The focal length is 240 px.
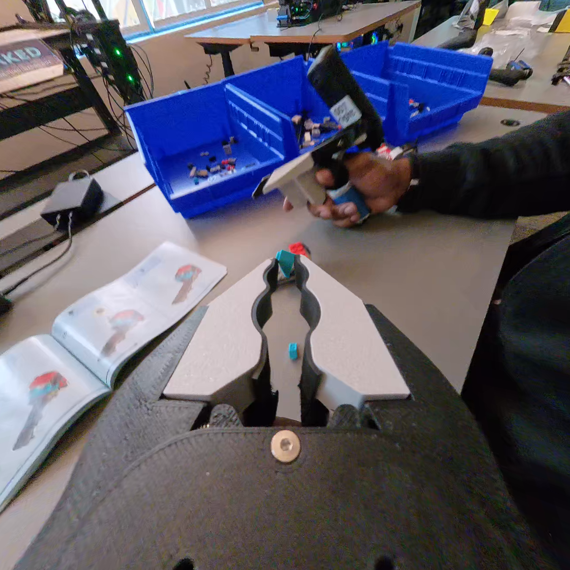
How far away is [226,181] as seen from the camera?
380 millimetres

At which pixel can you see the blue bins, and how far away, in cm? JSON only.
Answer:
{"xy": [197, 123], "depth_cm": 54.3}

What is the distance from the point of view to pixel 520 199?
0.319 m

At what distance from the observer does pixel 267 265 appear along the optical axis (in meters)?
0.122

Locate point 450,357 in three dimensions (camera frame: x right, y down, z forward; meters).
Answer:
(0.167, 0.073, 0.241)

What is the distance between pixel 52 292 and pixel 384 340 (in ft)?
1.469

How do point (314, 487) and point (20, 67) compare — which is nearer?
point (314, 487)

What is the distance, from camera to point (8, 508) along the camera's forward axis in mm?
200

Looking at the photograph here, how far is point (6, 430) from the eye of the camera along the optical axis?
224 mm

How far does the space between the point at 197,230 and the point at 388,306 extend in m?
0.311

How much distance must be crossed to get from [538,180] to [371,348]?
1.309 ft

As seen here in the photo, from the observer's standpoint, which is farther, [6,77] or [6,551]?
[6,77]

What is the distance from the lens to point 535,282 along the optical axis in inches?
8.78

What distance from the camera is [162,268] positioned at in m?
0.349

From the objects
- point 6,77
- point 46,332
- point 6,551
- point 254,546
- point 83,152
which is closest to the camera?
point 254,546

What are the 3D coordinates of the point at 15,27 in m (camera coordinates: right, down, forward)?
(-1.420, -1.357, 1.260)

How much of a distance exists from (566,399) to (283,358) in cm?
22.4

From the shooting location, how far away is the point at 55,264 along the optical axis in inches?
14.69
